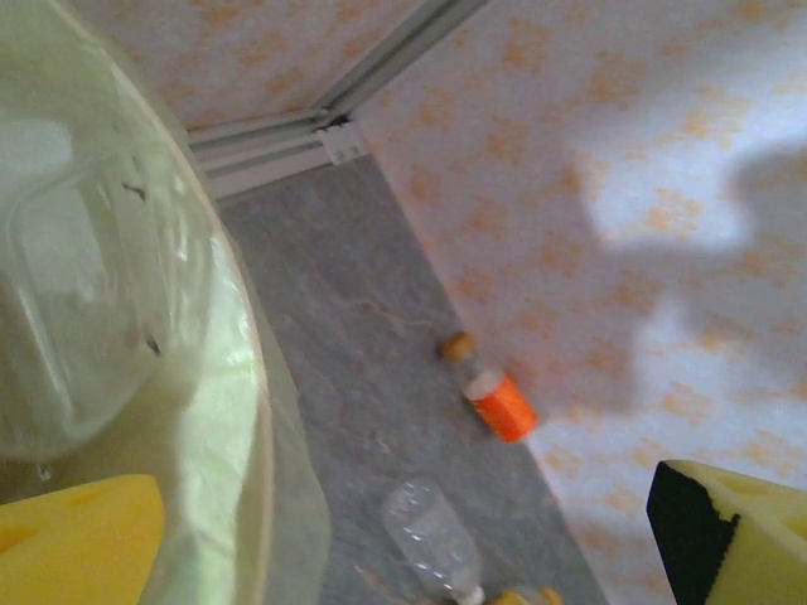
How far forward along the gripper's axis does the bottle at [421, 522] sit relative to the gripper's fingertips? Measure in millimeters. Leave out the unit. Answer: 259
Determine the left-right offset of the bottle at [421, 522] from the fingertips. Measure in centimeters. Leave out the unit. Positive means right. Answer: +1.8
